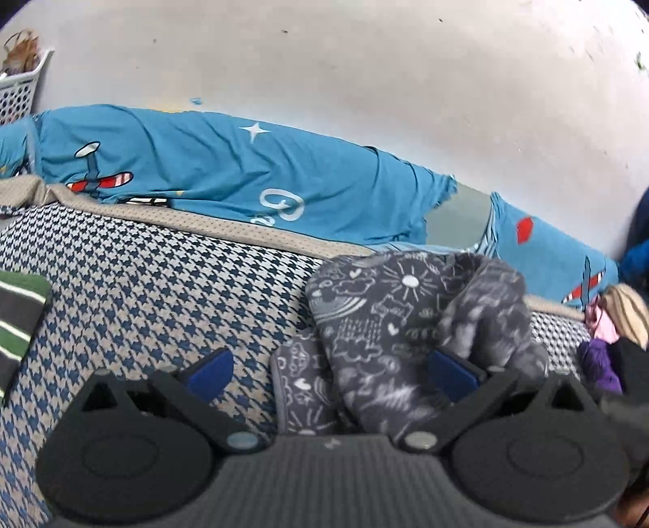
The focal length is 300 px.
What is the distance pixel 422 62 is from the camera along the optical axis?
42.4 cm

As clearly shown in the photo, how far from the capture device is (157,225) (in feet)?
1.385

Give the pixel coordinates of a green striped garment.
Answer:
(16, 321)

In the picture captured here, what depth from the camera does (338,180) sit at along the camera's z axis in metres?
0.462

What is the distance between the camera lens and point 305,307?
378mm

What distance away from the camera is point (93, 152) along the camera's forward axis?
0.384 meters

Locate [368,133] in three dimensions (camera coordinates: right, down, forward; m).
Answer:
(0.064, -0.267, 0.502)

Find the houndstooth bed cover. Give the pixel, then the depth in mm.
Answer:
(142, 293), 312 mm

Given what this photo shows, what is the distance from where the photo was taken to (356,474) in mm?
50

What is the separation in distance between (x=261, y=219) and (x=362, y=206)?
16.4cm

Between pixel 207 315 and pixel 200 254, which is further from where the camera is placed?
pixel 200 254

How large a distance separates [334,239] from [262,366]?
0.256 m

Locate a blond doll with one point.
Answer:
(625, 313)

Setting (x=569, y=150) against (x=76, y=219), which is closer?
(x=76, y=219)

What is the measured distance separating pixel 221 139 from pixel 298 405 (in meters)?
0.402

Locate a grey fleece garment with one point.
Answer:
[406,325]

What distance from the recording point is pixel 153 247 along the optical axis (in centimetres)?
37.6

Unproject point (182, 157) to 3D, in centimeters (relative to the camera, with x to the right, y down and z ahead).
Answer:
(-24.3, -19.9, 41.6)

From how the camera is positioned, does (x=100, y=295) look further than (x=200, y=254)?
No

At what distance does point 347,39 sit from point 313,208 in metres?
0.319

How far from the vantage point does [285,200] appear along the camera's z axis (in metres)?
0.462
